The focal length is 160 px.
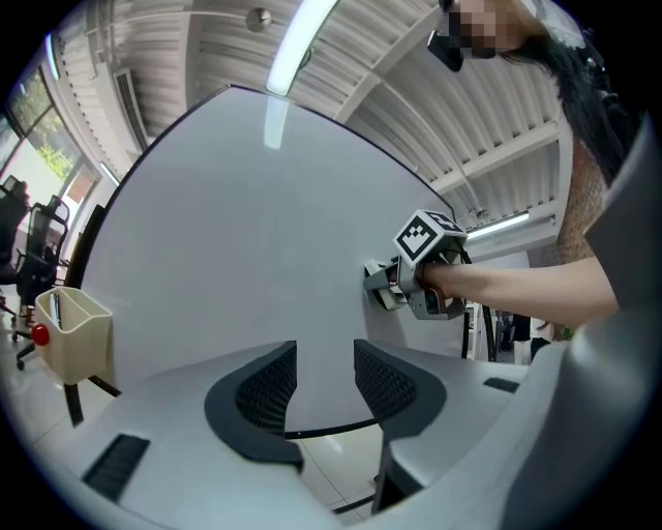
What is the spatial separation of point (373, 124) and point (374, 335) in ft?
6.427

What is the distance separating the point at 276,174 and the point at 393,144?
1.904 meters

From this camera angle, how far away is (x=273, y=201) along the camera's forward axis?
0.912ft

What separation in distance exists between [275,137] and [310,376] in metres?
0.529

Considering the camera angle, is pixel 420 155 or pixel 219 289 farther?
pixel 420 155

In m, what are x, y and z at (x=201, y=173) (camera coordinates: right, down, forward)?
(-0.253, -0.175, 0.223)

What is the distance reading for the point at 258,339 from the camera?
21.8 cm

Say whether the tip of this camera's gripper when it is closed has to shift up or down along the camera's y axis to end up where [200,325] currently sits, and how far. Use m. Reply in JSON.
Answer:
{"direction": "down", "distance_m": 0.040}

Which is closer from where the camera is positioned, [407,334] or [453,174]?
[407,334]

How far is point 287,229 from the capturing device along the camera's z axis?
0.279 metres

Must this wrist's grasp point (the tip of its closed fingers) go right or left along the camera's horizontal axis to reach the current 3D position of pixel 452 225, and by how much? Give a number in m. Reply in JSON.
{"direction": "right", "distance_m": 0.164}

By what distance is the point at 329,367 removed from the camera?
256 mm

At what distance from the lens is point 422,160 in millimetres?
1621

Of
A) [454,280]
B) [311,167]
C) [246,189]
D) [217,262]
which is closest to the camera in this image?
[454,280]

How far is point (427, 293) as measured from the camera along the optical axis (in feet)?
0.677

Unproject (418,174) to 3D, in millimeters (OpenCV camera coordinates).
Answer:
(1200, -1251, 1843)

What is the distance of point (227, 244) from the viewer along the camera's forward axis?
0.227 m

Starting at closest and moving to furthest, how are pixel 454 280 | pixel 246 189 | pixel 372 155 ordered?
1. pixel 454 280
2. pixel 246 189
3. pixel 372 155

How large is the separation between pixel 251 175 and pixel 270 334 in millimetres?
301

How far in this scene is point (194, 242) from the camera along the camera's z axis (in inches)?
8.02

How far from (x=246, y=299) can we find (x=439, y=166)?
2.476 meters

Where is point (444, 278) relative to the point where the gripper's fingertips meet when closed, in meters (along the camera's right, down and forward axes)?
(0.148, -0.032, 0.080)

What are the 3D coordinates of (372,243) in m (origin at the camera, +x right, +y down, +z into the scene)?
(0.097, -0.048, 0.366)

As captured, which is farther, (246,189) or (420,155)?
(420,155)

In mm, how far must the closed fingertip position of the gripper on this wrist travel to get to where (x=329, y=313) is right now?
175

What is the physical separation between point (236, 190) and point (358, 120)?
5.871 feet

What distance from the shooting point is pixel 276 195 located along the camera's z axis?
0.929 ft
